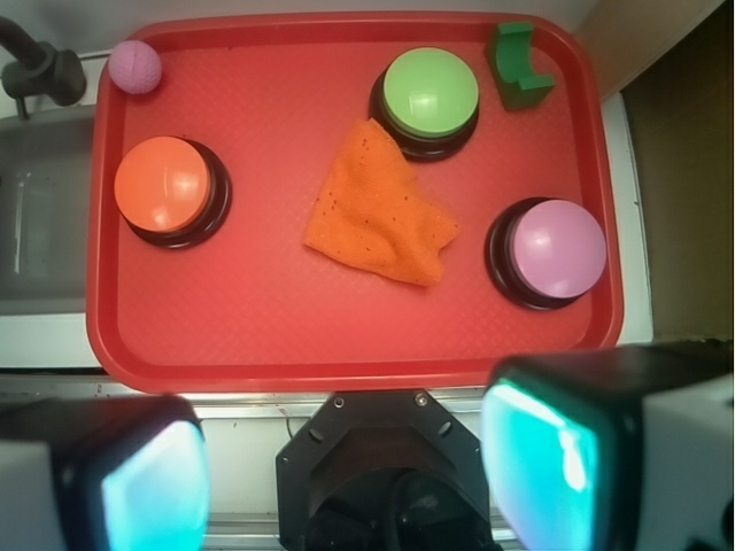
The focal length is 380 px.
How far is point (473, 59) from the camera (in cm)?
30.7
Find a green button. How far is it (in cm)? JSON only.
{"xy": [431, 94], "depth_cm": 26.9}
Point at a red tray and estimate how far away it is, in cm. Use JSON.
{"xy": [346, 346], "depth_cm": 28.5}
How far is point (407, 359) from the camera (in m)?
0.285
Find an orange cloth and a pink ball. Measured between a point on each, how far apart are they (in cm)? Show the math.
Orange cloth: pixel (379, 211), depth ≈ 27.4 cm
Pink ball: pixel (133, 64), depth ≈ 27.1 cm
Difference in the image plane ≈ 21.7 cm
Depth difference = 27.4 - 27.1 = 0.3 cm
Total distance = sqrt(difference in the image plane^2 + depth difference^2) = sqrt(21.7^2 + 0.3^2) = 21.7 cm
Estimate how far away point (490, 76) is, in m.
0.307
